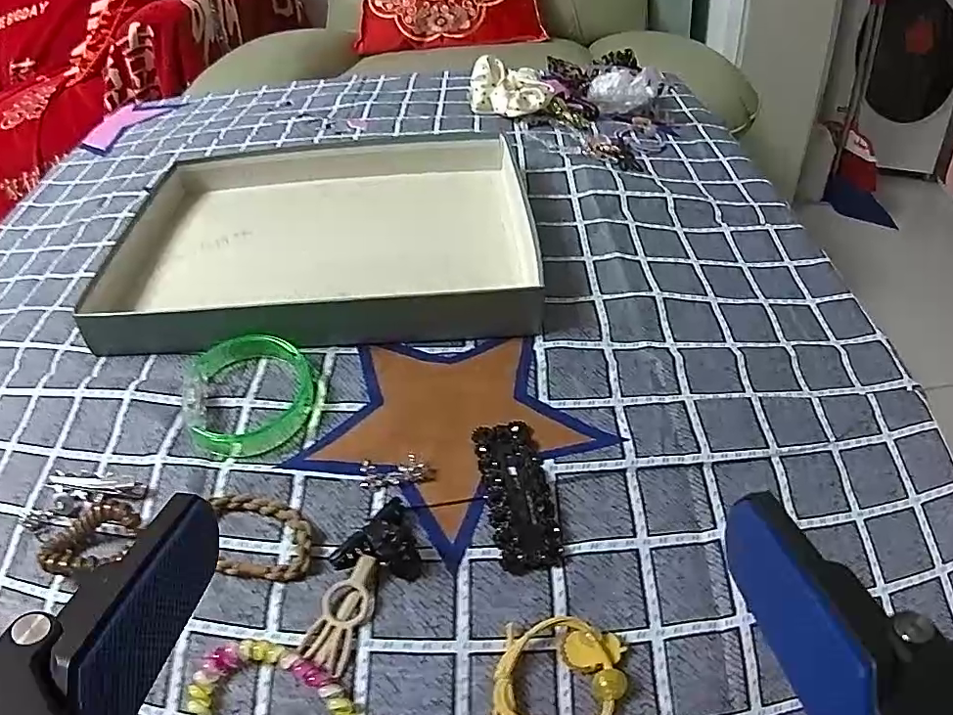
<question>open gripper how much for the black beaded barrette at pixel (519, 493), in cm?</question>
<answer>It's about 3.2 cm across.</answer>
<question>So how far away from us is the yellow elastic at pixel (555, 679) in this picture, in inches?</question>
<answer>That's 8.0 in.</answer>
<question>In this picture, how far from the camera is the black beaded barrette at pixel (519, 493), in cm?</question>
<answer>The camera is 26.2 cm from the black beaded barrette at pixel (519, 493).</answer>
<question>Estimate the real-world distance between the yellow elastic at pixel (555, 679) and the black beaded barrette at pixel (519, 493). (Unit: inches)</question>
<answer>Best guess: 3.4 in.</answer>
